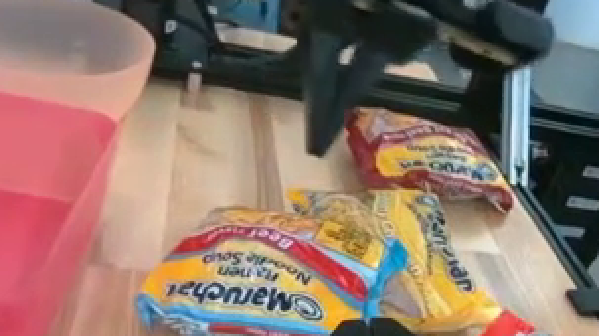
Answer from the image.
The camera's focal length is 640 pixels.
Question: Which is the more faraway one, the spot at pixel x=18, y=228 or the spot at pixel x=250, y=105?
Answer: the spot at pixel x=250, y=105

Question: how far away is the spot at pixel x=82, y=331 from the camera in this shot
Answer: 34.6 cm

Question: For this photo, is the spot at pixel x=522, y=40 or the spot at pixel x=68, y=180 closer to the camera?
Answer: the spot at pixel x=522, y=40

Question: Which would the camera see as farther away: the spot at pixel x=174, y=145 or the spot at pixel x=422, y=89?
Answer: the spot at pixel x=422, y=89

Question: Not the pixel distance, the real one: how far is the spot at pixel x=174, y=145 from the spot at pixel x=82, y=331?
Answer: 22.7 cm

